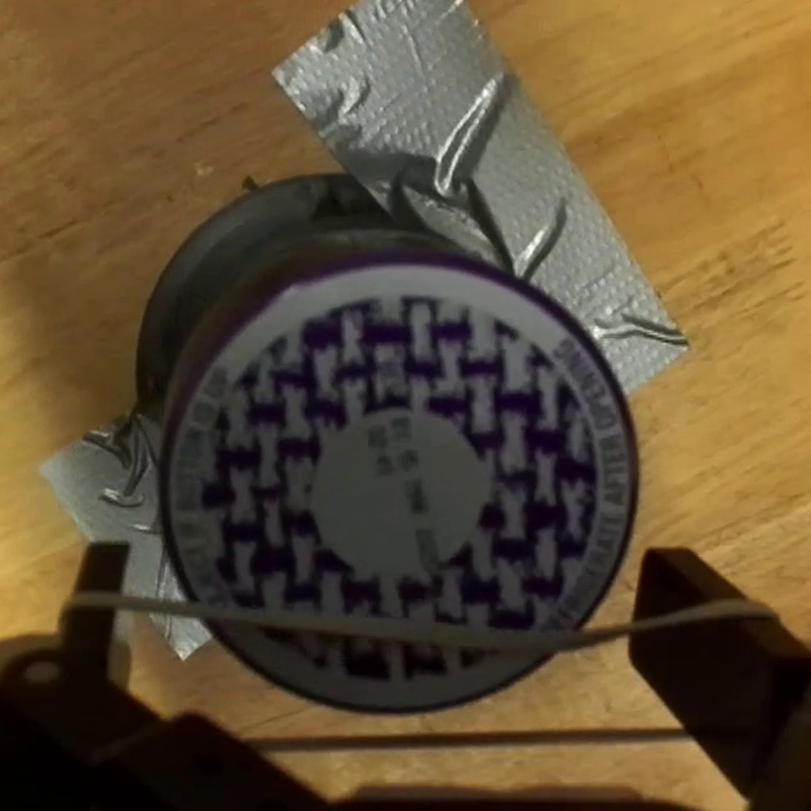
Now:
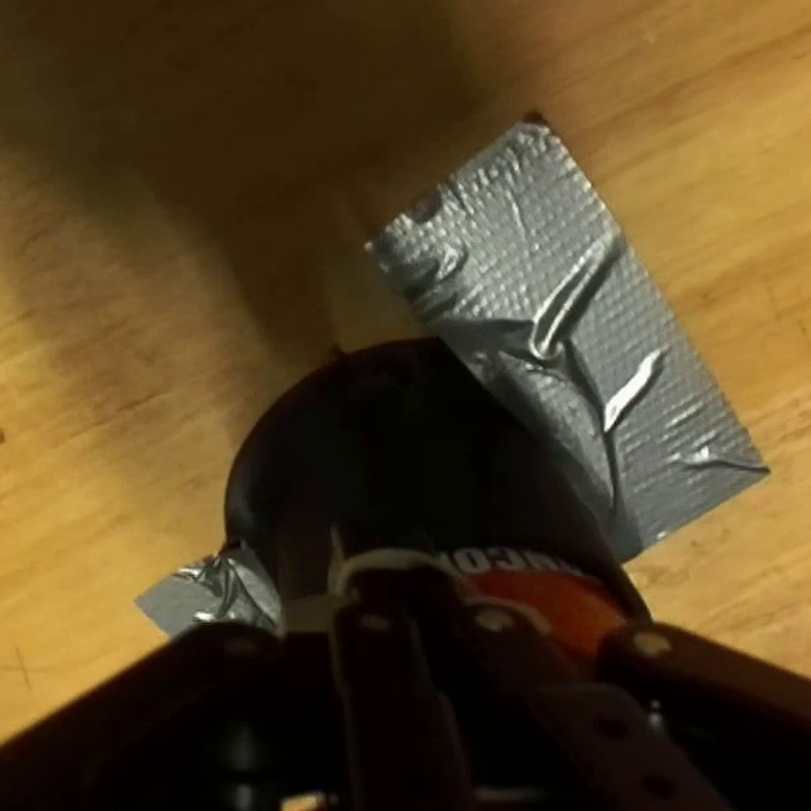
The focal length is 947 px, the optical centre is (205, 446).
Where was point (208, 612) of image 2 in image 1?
[116, 489]
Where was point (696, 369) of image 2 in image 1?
[599, 222]
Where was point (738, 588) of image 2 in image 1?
[675, 496]
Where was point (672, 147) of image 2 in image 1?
out of view
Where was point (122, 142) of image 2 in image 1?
out of view
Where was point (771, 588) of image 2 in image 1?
[712, 498]
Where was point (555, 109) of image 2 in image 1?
out of view
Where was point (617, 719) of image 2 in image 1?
on the gripper
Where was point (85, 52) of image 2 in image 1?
out of view
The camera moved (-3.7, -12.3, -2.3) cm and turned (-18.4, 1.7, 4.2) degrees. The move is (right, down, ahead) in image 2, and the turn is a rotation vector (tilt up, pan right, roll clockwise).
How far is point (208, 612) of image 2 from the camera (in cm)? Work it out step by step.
Match in image 1: (116, 489)
Lens distortion: small
Corrected for the turn = (116, 489) rotated by (18.4, -1.7, -4.2) degrees = (76, 186)
Disparity in y = 186 - 612 = -426 px
Pixels from centre = 186 - 446 = -260 px
Depth = (focal length × move down - pixels from centre × move ahead) / disparity = (947 × (-12.3) - (-260) × (-2.3)) / (-426) = (-11648.1 - 598) / (-426) = -12246.1 / (-426) = 28.7 cm
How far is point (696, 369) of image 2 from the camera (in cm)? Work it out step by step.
Match in image 1: (599, 222)
Lens distortion: small
Corrected for the turn = (599, 222) rotated by (18.4, -1.7, -4.2) degrees = (590, -167)
Disparity in y = -167 - 369 = -536 px
Pixels from centre = -167 - 446 = -613 px
Depth = (focal length × move down - pixels from centre × move ahead) / disparity = (947 × (-12.3) - (-613) × (-2.3)) / (-536) = (-11648.1 - 1409.9) / (-536) = -13058 / (-536) = 24.4 cm
